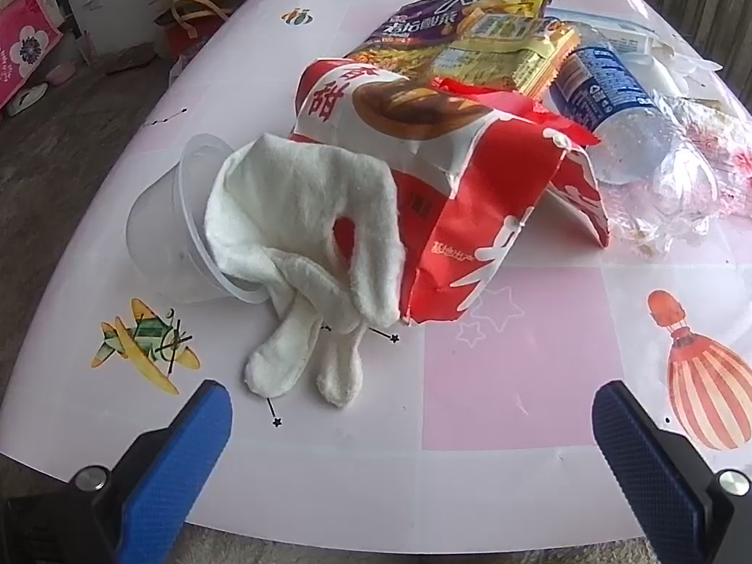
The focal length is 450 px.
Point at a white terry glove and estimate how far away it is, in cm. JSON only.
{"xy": [305, 227], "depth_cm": 18.6}
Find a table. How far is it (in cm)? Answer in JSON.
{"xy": [553, 358], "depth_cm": 19.8}
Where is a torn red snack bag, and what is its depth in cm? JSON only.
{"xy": [480, 183], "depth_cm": 14.9}
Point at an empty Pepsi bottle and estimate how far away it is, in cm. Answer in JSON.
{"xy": [618, 103], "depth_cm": 21.5}
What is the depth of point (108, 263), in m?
0.238
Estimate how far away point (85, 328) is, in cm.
20.9
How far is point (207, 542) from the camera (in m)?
0.170
